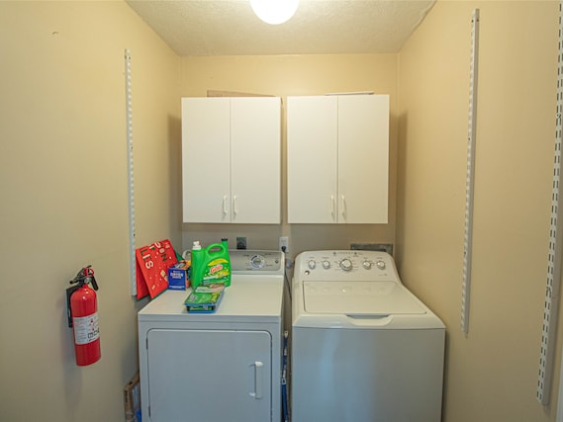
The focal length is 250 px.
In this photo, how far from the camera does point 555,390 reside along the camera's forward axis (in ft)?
2.23

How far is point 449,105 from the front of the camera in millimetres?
1167

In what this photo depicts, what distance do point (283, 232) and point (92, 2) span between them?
5.25ft

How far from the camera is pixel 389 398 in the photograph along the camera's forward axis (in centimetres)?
119

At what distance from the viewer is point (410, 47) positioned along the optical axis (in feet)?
5.33

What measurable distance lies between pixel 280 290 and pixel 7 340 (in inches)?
45.7

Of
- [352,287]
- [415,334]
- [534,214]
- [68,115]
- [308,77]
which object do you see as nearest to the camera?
[534,214]

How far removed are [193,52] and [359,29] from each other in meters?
1.16

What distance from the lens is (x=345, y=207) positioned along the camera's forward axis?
1.60m

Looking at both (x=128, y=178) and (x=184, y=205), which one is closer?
(x=128, y=178)

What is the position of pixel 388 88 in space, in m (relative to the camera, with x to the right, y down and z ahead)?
(0.78, -0.90, 1.83)

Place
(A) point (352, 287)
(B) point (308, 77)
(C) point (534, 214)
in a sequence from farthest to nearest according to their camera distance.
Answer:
(B) point (308, 77) → (A) point (352, 287) → (C) point (534, 214)

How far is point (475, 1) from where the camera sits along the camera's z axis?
986 millimetres

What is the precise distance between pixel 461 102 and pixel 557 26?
0.41 metres

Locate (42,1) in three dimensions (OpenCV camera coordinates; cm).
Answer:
(-84, -73, 89)

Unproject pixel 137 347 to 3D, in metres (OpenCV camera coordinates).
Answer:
(-0.84, 0.80, 1.47)

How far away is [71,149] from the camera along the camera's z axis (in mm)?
1009

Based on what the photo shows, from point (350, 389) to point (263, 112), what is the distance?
158cm

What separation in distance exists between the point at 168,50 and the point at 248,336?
6.22 ft

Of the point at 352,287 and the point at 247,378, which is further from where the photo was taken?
the point at 352,287

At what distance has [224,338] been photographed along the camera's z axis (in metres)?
1.23

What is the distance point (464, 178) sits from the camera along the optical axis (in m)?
1.06

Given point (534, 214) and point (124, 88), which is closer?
point (534, 214)
